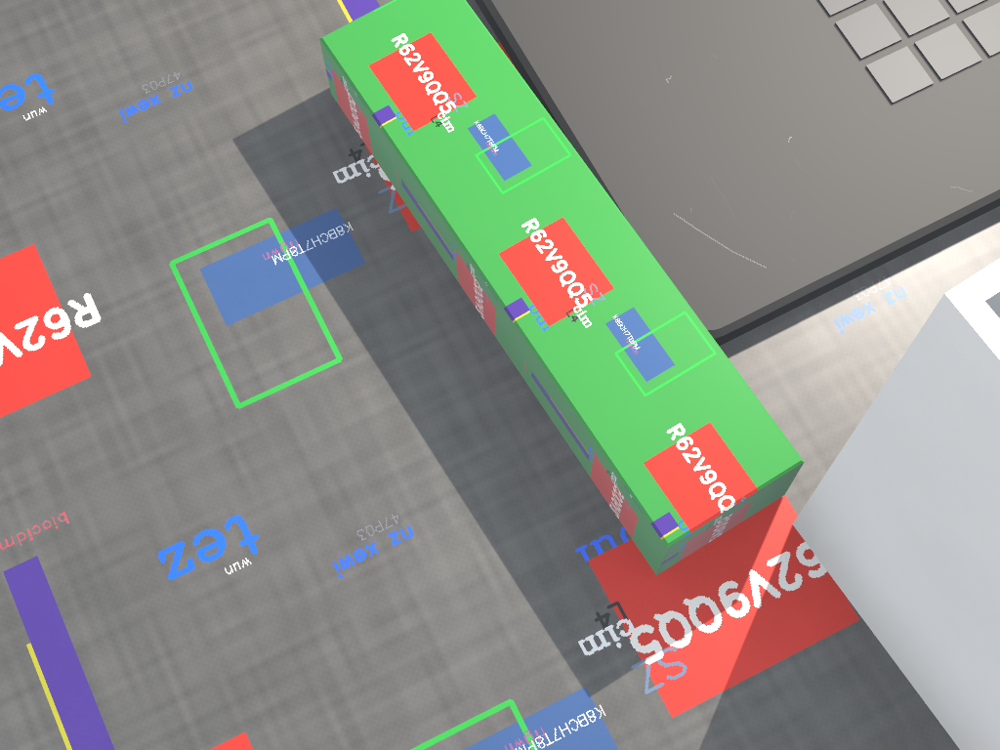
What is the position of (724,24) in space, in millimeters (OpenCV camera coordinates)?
(75, -117, 498)

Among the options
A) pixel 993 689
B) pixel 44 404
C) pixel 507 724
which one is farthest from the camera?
pixel 44 404

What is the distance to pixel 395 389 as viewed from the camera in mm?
466

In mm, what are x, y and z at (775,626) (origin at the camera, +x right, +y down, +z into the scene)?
(81, 74, 438)

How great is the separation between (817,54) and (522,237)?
127 millimetres

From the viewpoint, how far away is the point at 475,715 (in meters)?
0.43

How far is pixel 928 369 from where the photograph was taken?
12.37 inches

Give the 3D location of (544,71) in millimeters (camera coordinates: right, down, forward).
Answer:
(15, -100, 493)

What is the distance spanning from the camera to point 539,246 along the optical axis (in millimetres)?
445

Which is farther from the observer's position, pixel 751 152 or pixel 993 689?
pixel 751 152

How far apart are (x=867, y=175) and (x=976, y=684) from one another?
0.17m

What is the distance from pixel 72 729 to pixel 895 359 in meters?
0.27

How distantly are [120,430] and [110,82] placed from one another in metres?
0.13

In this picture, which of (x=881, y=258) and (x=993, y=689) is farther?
(x=881, y=258)

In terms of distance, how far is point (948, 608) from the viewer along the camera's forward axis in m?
0.38

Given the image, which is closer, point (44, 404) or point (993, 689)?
point (993, 689)

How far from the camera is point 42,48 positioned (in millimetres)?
512

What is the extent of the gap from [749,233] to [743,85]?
0.05m

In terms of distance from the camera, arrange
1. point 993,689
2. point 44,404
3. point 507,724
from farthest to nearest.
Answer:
point 44,404 > point 507,724 > point 993,689

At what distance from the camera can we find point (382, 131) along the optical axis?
461 millimetres

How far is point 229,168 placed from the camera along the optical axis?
1.622 ft

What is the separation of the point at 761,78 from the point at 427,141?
0.12 m

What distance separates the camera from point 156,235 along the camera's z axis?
1.593 ft
